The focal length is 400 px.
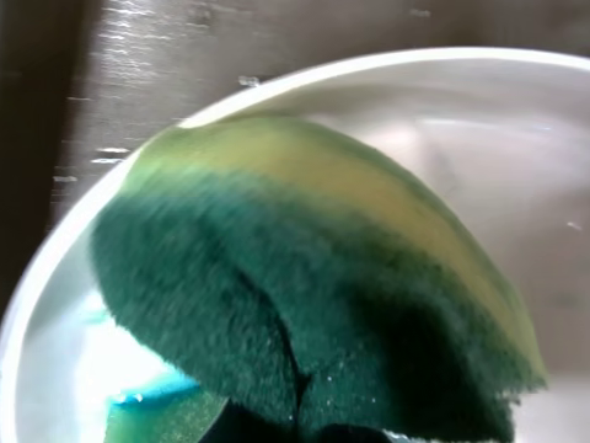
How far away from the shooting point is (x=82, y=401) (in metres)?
0.105

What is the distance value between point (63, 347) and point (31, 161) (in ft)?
0.148

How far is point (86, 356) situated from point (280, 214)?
0.218 ft

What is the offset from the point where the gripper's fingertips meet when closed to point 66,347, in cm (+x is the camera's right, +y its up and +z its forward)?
(-5.6, 0.3, 0.3)

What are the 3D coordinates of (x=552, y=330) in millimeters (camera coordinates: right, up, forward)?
(69, -29, 105)

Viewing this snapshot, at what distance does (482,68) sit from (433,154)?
0.062 ft

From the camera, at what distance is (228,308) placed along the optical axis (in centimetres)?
7.6

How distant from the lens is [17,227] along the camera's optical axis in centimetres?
9.4

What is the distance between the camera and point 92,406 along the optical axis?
106mm

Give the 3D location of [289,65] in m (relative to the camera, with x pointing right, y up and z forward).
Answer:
(-0.001, 0.032, 0.082)

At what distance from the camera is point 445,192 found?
0.089 metres

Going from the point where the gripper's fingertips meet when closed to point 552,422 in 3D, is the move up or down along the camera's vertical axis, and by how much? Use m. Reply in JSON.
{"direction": "down", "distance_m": 0.024}

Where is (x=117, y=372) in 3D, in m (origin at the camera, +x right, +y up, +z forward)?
(-0.046, -0.039, 0.103)

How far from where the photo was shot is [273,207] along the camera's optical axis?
2.90 inches

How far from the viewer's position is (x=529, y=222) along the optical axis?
9.3 cm

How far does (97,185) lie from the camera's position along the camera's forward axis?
0.090 m

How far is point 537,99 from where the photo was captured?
0.262 ft

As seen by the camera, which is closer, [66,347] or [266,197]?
[266,197]

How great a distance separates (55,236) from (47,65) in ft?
0.124

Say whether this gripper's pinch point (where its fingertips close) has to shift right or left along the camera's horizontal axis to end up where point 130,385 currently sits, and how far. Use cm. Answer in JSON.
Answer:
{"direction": "left", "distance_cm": 4.3}

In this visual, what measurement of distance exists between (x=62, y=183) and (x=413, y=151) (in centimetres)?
7.8

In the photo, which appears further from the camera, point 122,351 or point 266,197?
point 122,351

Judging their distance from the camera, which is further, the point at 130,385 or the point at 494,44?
the point at 130,385

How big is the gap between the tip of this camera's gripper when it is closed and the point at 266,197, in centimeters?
4.4

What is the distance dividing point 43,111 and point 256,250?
0.056 m
